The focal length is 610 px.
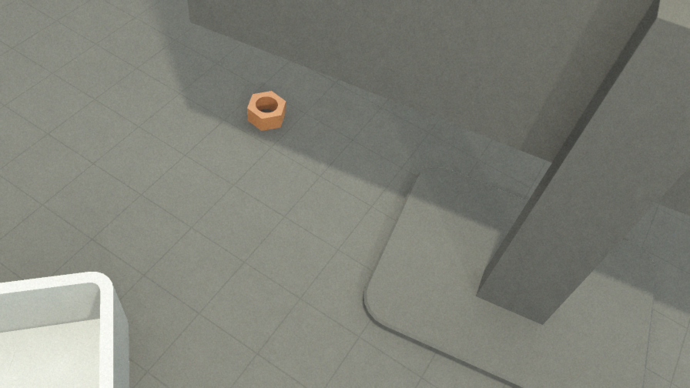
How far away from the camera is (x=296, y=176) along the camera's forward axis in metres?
0.540

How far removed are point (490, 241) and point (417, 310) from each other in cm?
9.6

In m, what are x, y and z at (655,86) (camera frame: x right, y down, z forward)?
(0.146, -0.051, 0.285)

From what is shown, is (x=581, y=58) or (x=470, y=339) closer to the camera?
(x=581, y=58)

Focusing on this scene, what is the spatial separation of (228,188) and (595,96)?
31.1 cm

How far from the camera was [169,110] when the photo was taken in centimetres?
56.8

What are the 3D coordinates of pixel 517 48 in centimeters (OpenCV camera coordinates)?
(9.4, -7.9, 33.1)

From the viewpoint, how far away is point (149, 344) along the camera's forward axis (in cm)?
43.6

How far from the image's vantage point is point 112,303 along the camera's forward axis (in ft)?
1.278

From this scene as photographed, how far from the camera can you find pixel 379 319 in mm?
458

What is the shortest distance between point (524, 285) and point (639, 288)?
0.127 metres

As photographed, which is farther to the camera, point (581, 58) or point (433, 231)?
point (433, 231)

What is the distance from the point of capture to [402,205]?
1.721ft

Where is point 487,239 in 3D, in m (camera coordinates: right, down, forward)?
(0.120, 0.038, 0.512)

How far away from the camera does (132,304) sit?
452 mm

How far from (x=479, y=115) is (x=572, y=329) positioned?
204 millimetres

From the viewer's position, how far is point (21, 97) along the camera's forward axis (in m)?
0.556

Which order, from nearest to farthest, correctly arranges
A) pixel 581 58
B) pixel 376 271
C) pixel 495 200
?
pixel 581 58 < pixel 376 271 < pixel 495 200

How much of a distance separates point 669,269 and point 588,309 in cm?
10.3

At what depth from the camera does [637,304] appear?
492 millimetres

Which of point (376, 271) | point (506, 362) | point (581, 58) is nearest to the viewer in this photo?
point (581, 58)

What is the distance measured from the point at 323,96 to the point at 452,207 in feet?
0.572

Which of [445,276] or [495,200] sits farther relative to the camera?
[495,200]
